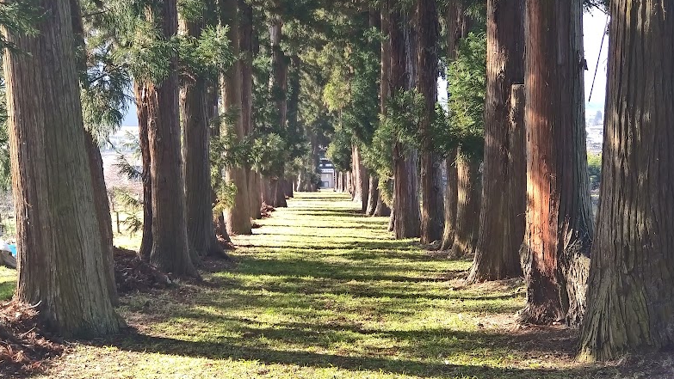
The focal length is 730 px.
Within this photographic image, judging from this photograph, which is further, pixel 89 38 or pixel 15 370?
pixel 89 38

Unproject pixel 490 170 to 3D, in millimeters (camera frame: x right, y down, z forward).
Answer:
(2439, -301, 11633)

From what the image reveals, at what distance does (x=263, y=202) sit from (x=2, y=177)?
2623cm

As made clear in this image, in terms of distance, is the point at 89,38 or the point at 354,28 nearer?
the point at 89,38

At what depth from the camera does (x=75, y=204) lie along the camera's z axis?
764 centimetres

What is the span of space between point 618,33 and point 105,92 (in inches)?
264

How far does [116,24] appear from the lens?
1054 cm

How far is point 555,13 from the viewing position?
806 cm

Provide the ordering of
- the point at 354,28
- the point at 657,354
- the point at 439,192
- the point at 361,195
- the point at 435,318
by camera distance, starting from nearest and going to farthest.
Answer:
the point at 657,354, the point at 435,318, the point at 439,192, the point at 354,28, the point at 361,195

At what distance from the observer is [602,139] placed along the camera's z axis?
21.5 ft

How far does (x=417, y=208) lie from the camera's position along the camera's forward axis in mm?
21740

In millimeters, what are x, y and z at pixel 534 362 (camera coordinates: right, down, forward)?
(1840, 1615, 6818)

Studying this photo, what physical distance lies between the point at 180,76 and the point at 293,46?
18.8 m

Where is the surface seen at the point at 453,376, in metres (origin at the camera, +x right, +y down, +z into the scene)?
(1.02, 1.64, 6.38)

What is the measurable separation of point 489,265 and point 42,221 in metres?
7.07

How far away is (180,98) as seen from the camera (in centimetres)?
1518

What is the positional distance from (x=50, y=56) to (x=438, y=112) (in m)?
8.55

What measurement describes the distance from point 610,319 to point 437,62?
13.5m

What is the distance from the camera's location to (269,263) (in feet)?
52.6

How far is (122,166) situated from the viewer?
13.6m

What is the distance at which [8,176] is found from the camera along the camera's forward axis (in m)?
12.1

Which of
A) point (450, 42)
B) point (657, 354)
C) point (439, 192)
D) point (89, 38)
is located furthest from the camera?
point (439, 192)

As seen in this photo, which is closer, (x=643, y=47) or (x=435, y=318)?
(x=643, y=47)
